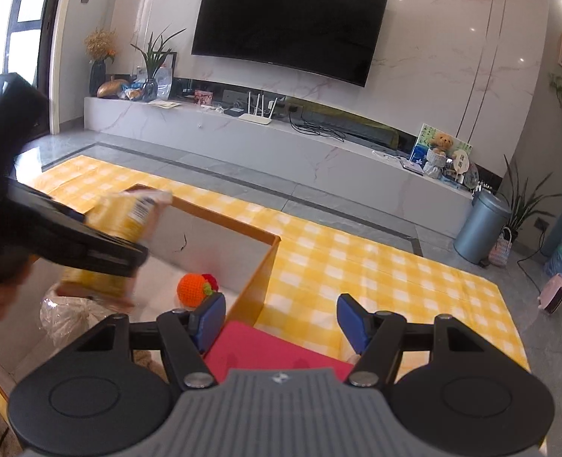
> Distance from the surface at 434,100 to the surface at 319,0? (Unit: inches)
37.7 inches
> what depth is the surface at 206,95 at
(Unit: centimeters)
186.2 centimeters
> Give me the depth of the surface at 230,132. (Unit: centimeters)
170.1 centimeters
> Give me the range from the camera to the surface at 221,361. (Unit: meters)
0.172 meters
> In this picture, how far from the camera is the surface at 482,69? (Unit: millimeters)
1246 millimeters
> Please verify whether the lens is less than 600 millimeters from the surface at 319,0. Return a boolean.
false
